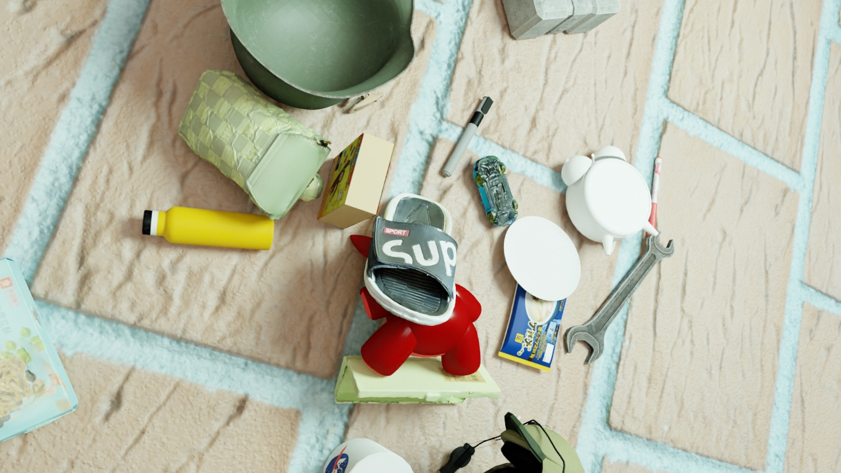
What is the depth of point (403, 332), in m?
0.707
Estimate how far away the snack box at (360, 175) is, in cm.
74.7
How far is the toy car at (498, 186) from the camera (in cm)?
88.1
